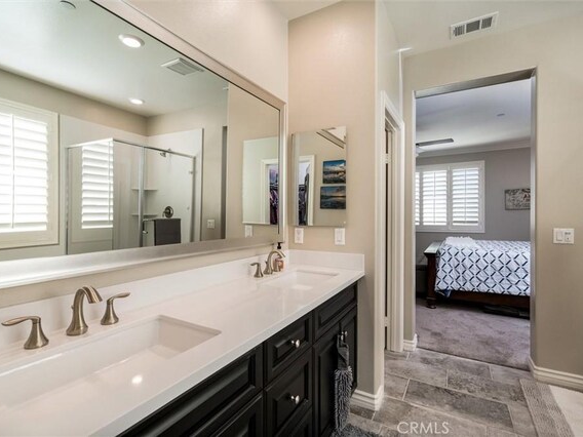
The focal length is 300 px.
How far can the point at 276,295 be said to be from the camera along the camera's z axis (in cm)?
153

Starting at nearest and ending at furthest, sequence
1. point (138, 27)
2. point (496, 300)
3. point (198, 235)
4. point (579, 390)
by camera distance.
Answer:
1. point (138, 27)
2. point (198, 235)
3. point (579, 390)
4. point (496, 300)

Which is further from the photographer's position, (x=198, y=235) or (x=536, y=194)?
(x=536, y=194)

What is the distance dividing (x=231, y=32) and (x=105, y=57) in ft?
2.80

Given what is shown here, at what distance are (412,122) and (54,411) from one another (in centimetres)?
322

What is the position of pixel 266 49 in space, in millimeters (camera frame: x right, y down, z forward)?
(-177, -1179, 2082)

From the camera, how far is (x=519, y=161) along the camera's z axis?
6.22 metres

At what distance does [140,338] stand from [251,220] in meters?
1.04

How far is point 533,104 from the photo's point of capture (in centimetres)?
252

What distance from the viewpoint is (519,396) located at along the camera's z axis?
2220mm

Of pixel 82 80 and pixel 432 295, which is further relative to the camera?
pixel 432 295

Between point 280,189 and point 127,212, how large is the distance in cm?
118

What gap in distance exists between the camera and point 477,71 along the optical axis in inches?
106

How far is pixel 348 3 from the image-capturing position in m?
2.13

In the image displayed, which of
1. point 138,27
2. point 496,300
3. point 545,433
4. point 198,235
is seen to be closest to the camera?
point 138,27

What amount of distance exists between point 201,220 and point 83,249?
59cm

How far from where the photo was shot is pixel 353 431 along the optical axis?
72.9 inches

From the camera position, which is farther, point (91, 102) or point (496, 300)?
point (496, 300)

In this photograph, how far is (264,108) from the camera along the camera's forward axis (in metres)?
2.10

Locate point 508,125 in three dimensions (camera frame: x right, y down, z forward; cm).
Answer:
(361, -155, 501)

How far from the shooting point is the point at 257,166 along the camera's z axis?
2060 mm

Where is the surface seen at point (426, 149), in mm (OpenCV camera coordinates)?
(2926, -1505, 6514)

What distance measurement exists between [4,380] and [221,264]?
1036 millimetres
